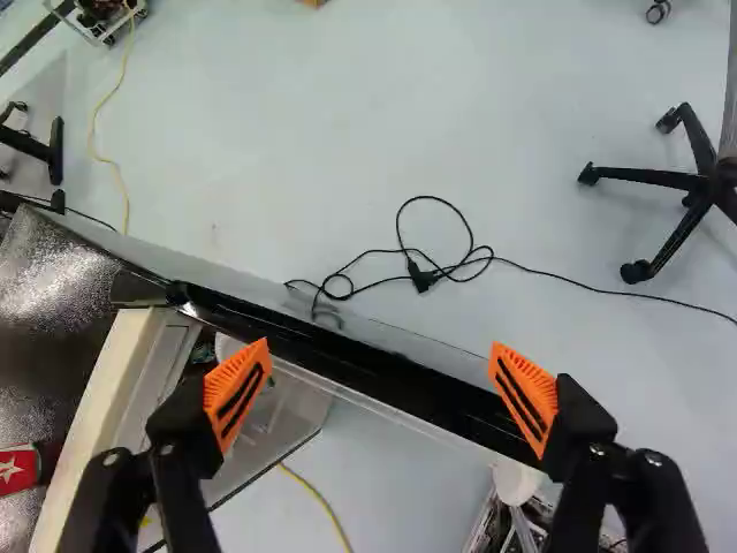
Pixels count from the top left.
Estimate the camera's range to the point at (554,20). In centimeters, please. A rough figure will do. approx. 113 cm
What's the depth of the point at (569,259) in this frame in centimeters? A rough figure will do. approx. 96 cm
What is the distance between the camera and the point at (545,194) in centimeters? A rough figure will do. approx. 101 cm
How far does the point at (138,386) lie from the point of view of this shot in centimeters? A rough figure will do. approx. 33 cm
